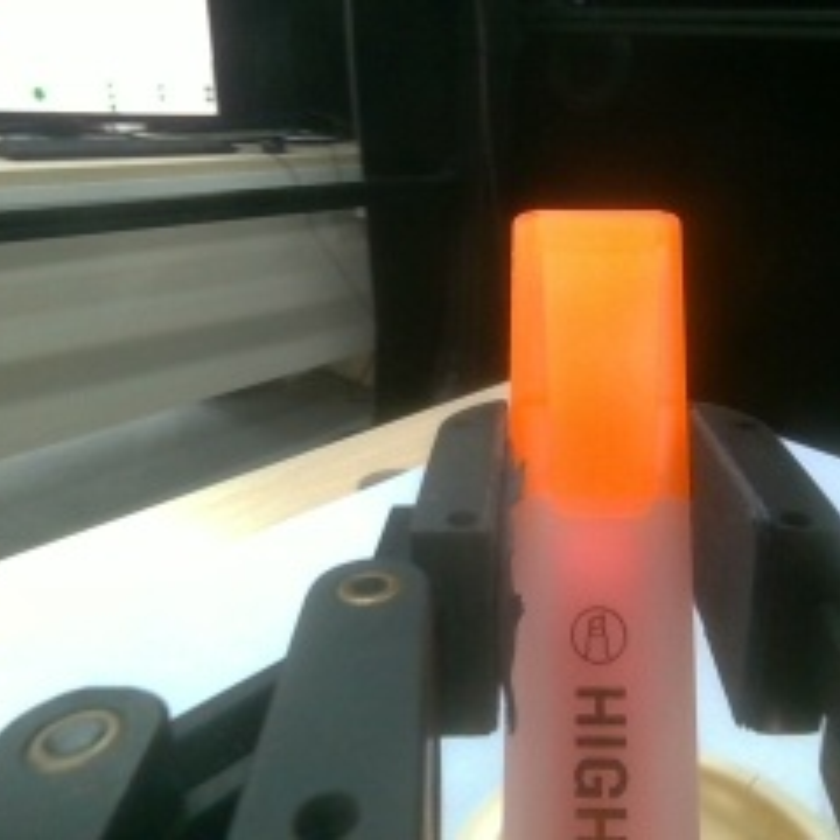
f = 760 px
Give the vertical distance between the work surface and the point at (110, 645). 0 mm
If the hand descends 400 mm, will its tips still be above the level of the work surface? no
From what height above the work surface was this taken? 269 mm
